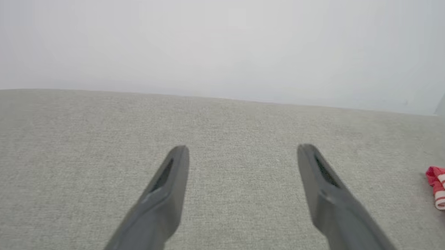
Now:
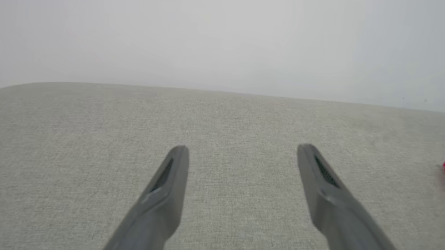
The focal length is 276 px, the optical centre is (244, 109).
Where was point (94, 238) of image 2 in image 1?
out of view
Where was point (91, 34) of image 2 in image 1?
[62, 37]
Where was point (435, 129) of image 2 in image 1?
[417, 135]
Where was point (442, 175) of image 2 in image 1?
[425, 185]
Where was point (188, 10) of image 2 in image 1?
[166, 13]
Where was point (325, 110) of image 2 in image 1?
[307, 117]
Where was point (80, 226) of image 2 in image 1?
out of view
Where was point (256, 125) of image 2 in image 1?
[236, 134]
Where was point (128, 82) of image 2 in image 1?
[103, 87]
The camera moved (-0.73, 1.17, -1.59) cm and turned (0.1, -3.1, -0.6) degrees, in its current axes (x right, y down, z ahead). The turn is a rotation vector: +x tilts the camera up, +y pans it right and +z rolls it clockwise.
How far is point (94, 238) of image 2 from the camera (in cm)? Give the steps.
Same point in image 1: out of view, so can't triangulate
Depth ~ 20.7 cm
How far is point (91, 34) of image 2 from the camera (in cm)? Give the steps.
Same point in image 1: (62, 37)
Lens distortion: small
Corrected for the turn = (62, 37) rotated by (-0.1, 3.1, 0.6) degrees = (84, 38)
Disparity in x = 84 - 91 = -7 px, too small to triangulate
Depth ~ 55.1 cm
